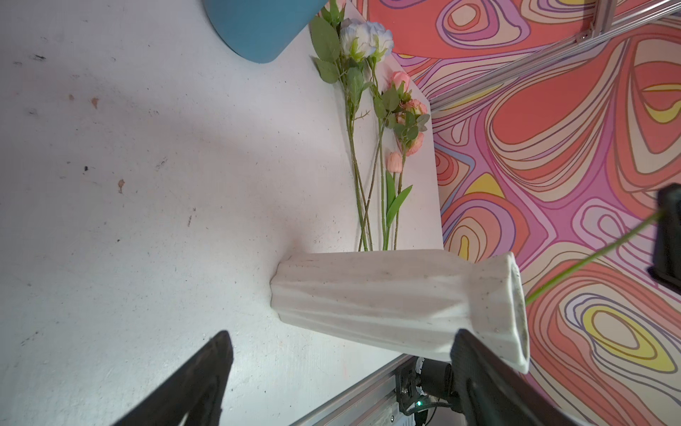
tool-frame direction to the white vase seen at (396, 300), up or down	down
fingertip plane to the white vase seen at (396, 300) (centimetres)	7
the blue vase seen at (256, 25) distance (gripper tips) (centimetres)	30
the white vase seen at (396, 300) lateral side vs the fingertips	right
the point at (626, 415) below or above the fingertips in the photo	below
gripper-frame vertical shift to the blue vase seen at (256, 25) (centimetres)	up by 14
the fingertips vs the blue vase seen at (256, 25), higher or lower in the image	lower
